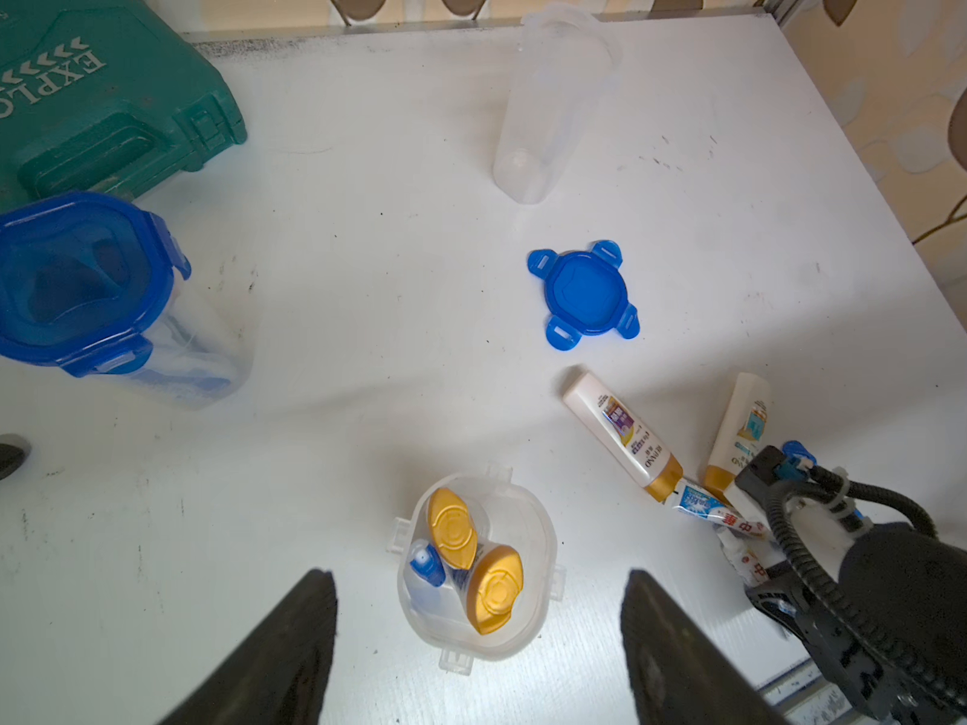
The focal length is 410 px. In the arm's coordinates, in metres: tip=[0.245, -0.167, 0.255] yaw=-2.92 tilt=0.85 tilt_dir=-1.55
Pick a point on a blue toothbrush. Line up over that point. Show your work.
Blue toothbrush: pixel (426, 561)
Where the gripper would land: (427, 554)
Gap right in the picture: about 0.000 m
Gap up in the picture: about -0.003 m
Picture right, in the arm's axes = (cos(yaw), sin(yaw)) = (cos(-2.92), sin(-2.92)) = (-0.976, -0.220)
Picture up, in the arm's axes = (-sin(yaw), cos(yaw)) = (0.220, -0.976)
Move = gap right * picture right + gap up * picture up = 0.000 * (-0.976, -0.220) + (-0.003) * (0.220, -0.976) = (-0.001, 0.003) m
Goal = tip + move = (0.245, -0.167) + (-0.001, 0.003) = (0.244, -0.164) m
Length of the move = sqrt((-0.001)^2 + 0.003^2) = 0.003 m
Lined up before the move (within 0.02 m)? 0.003 < 0.02, so yes
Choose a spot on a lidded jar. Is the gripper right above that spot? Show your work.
Lidded jar: pixel (70, 276)
Where the gripper would land: (427, 554)
Gap right in the picture: about -0.198 m
Gap up in the picture: about 0.133 m
Picture right, in the arm's axes = (cos(yaw), sin(yaw)) = (cos(-2.92), sin(-2.92)) = (-0.976, -0.220)
Picture up, in the arm's axes = (-sin(yaw), cos(yaw)) = (0.220, -0.976)
Move = gap right * picture right + gap up * picture up = -0.198 * (-0.976, -0.220) + 0.133 * (0.220, -0.976) = (0.223, -0.086) m
Goal = tip + move = (0.245, -0.167) + (0.223, -0.086) = (0.468, -0.253) m
Length of the move = sqrt(0.223^2 + (-0.086)^2) = 0.239 m
Lined up (within 0.02 m)? 0.239 >= 0.02, so no
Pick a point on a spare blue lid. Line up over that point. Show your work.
Spare blue lid: pixel (584, 293)
Where the gripper would land: (427, 554)
Gap right in the picture: about 0.157 m
Gap up in the picture: about 0.215 m
Picture right, in the arm's axes = (cos(yaw), sin(yaw)) = (cos(-2.92), sin(-2.92)) = (-0.976, -0.220)
Picture up, in the arm's axes = (-sin(yaw), cos(yaw)) = (0.220, -0.976)
Move = gap right * picture right + gap up * picture up = 0.157 * (-0.976, -0.220) + 0.215 * (0.220, -0.976) = (-0.106, -0.244) m
Goal = tip + move = (0.245, -0.167) + (-0.106, -0.244) = (0.139, -0.411) m
Length of the move = sqrt((-0.106)^2 + (-0.244)^2) = 0.266 m
Lined up before the move (within 0.02 m)? 0.266 >= 0.02, so no
